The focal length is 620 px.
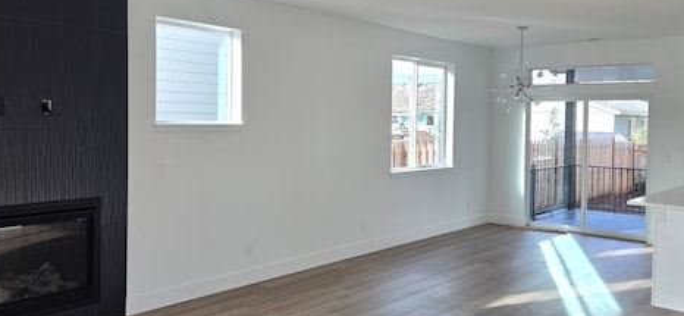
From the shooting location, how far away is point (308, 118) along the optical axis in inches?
241

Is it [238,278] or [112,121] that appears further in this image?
[238,278]

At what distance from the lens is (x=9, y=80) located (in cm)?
405

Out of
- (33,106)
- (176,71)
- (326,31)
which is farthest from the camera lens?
(326,31)

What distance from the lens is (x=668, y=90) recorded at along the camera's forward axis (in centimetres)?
729

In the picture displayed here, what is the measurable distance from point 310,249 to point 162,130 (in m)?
2.05

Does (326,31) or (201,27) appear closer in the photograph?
(201,27)

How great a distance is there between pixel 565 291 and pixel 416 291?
1.31 metres

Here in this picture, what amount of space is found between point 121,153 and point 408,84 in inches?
153

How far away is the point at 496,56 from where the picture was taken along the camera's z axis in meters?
8.74

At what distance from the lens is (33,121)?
4.17 m

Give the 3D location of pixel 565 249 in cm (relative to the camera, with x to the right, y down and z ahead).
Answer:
(263, 107, 720)

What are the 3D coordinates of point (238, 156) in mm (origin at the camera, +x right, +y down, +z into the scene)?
(-894, -15, 5470)

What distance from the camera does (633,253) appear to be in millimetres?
6944

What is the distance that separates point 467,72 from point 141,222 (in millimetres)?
5074

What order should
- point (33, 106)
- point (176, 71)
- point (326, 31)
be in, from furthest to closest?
point (326, 31)
point (176, 71)
point (33, 106)

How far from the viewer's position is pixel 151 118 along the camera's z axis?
4.82 meters

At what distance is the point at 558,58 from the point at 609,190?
188 centimetres

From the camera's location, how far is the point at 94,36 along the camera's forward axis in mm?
4461

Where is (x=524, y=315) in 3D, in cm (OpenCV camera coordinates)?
(140, 120, 473)

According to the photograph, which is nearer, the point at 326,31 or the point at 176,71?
the point at 176,71

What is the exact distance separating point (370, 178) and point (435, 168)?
131cm

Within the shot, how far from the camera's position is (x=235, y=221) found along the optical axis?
18.0 feet
